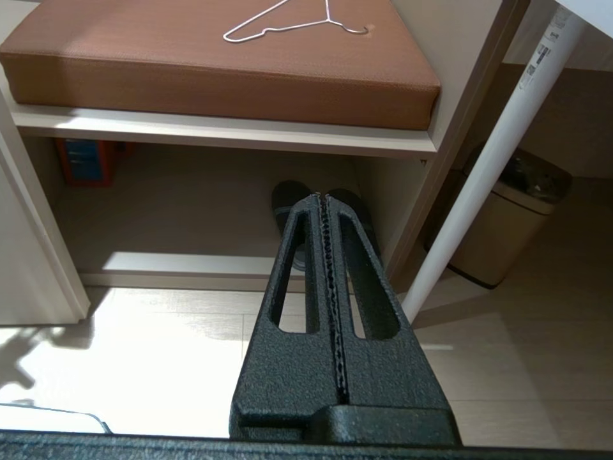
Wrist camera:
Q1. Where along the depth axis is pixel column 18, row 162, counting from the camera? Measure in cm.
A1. Around 55.0 centimeters

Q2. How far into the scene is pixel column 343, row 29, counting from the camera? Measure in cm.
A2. Around 74.7 centimeters

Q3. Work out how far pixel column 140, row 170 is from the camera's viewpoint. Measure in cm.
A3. Around 106.0 centimeters

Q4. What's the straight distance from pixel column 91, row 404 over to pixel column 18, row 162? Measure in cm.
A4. Around 45.7 centimeters

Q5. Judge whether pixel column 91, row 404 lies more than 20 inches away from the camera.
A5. Yes

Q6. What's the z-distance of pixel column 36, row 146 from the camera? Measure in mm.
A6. Around 852 millimeters

